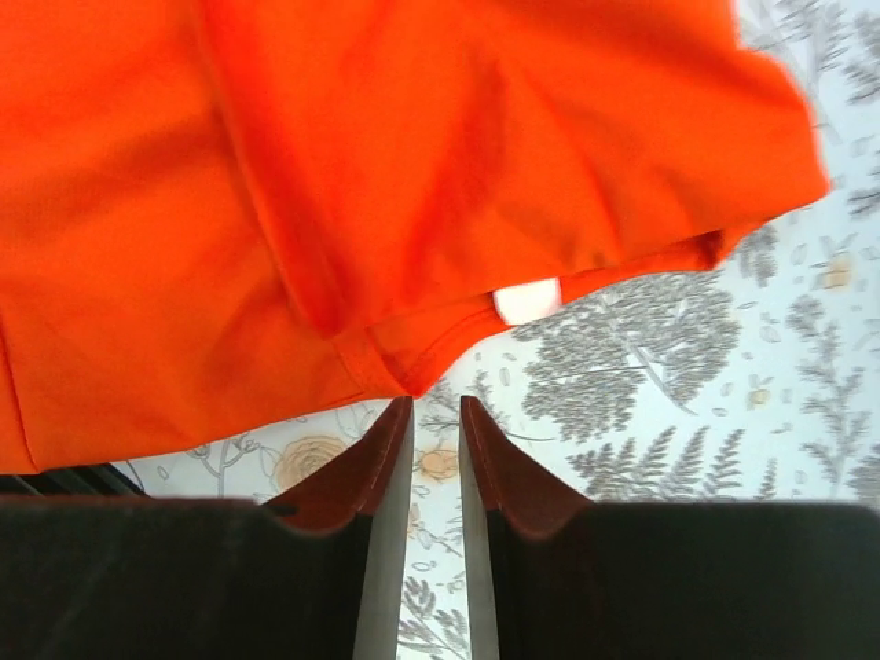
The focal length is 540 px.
(1) How long do you think the white label is?
Solution: about 3 cm
(2) How far does the white label lie from the point of view of this shot?
Solution: about 22 cm
(3) What depth would a depth sensor at the camera report for the t-shirt?
Solution: about 20 cm
(4) Quick one: is the white label under 3 cm wide?
Solution: yes
